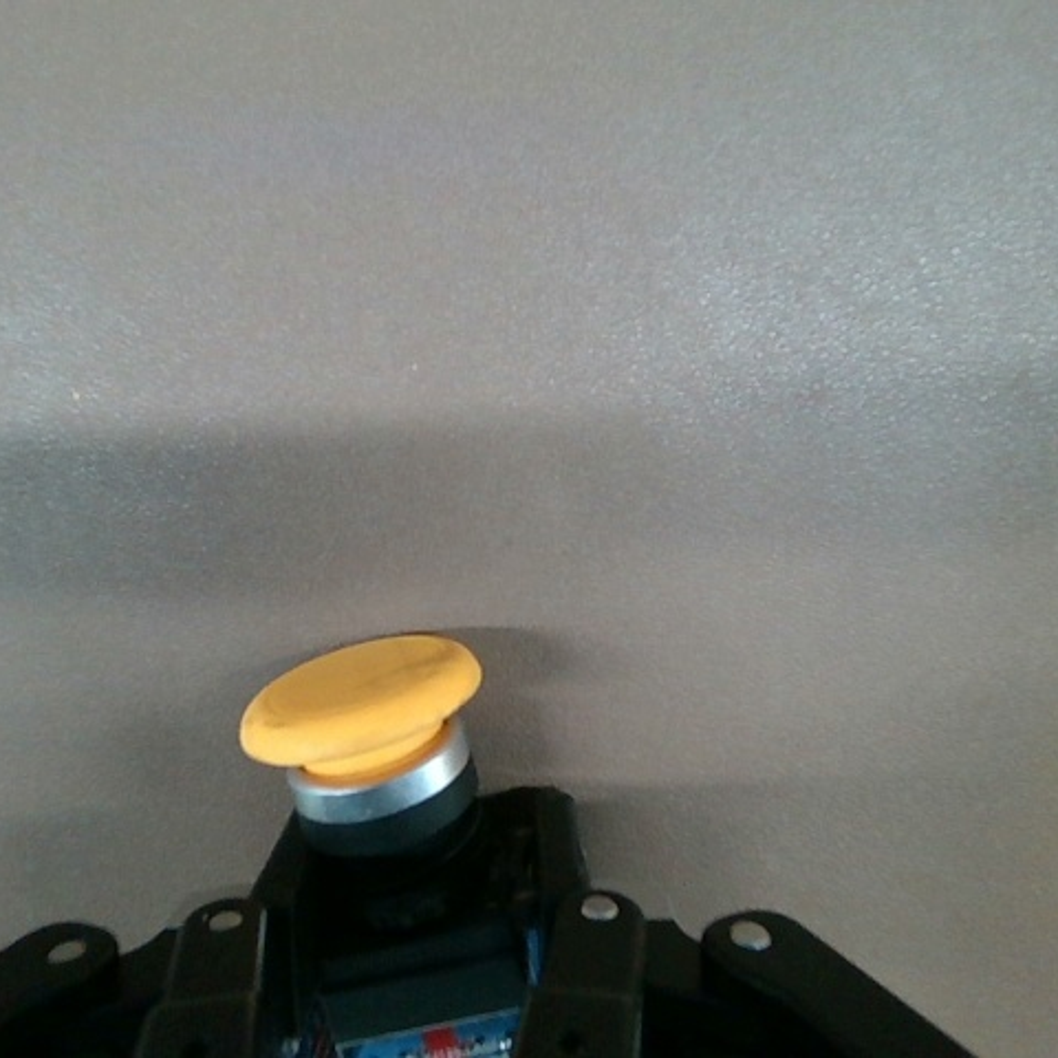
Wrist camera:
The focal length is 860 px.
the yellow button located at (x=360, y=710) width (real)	0.04 meters.
